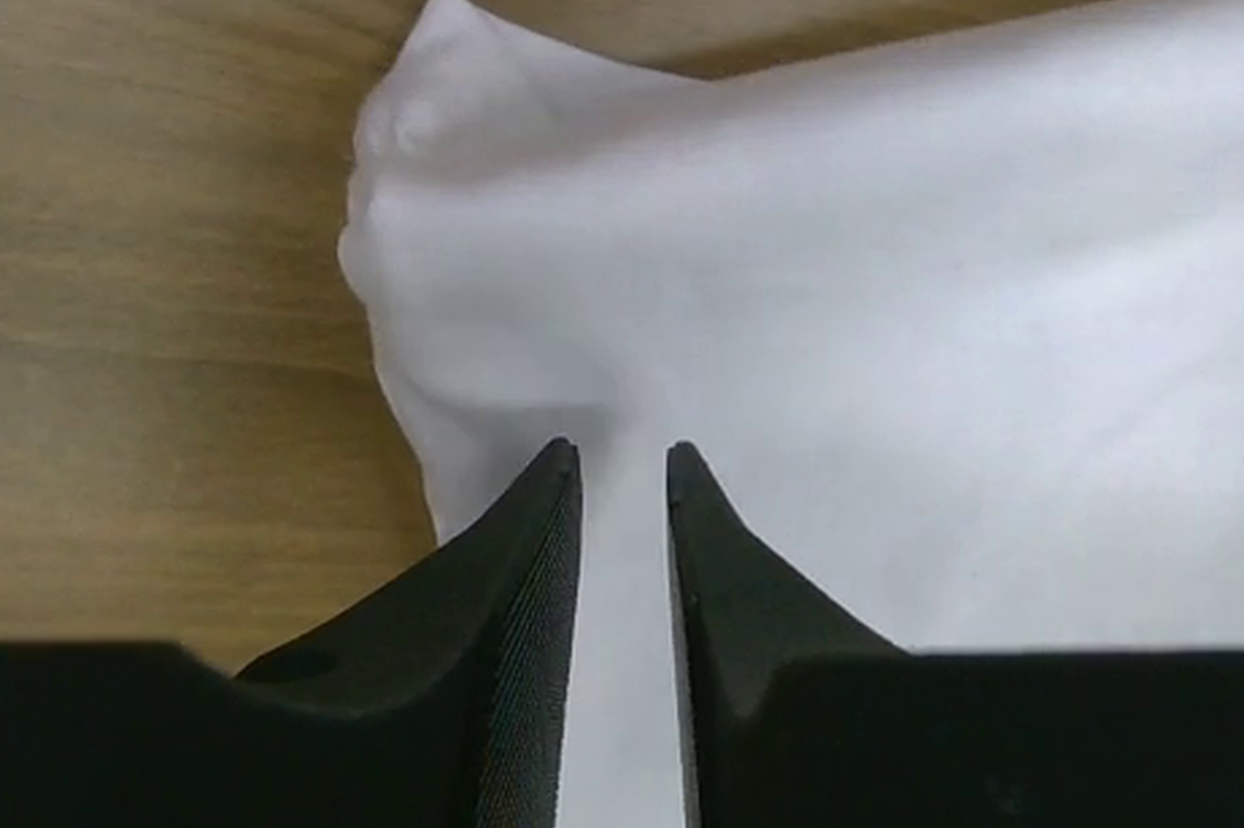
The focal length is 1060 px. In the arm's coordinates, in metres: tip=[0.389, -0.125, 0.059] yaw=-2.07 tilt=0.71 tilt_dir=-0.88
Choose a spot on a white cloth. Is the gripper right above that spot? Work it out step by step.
White cloth: pixel (1083, 327)
Spot straight below the gripper: (582, 423)
Offset right in the image ~ 0.090 m
Offset up in the image ~ 0.011 m
Image right, in the arm's axes = (cos(yaw), sin(yaw)) = (cos(-2.07), sin(-2.07)) = (-0.479, -0.878)
Image up, in the arm's axes = (-sin(yaw), cos(yaw)) = (0.878, -0.479)
Move = offset right * image right + offset up * image up = 0.090 * (-0.479, -0.878) + 0.011 * (0.878, -0.479) = (-0.033, -0.084) m
Goal = tip + move = (0.389, -0.125) + (-0.033, -0.084) = (0.356, -0.209) m
Length of the move = sqrt((-0.033)**2 + (-0.084)**2) = 0.090 m
Lined up (within 0.02 m)? 0.090 >= 0.02, so no
